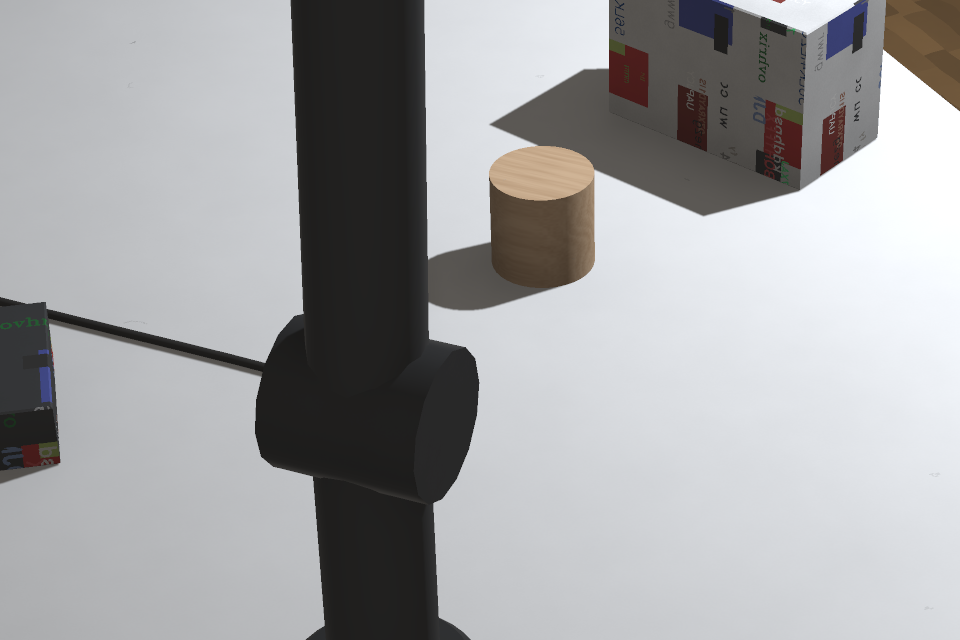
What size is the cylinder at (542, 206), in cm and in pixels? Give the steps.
Actual size ~ 6.5 cm
Edge pixels: (542, 146), (542, 287)
Size in pixels = 287 - 146 = 141 px
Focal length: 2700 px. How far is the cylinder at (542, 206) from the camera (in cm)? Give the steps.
Distance = focal length * actual size / size in pixels = 2700 * 6.5 / 141 = 124.5 cm
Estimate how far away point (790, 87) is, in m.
1.251
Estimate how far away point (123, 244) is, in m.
1.254
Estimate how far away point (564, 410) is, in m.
1.136
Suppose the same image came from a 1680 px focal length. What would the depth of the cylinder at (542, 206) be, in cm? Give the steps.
Distance = focal length * actual size / size in pixels = 1680 * 6.5 / 141 = 77.4 cm
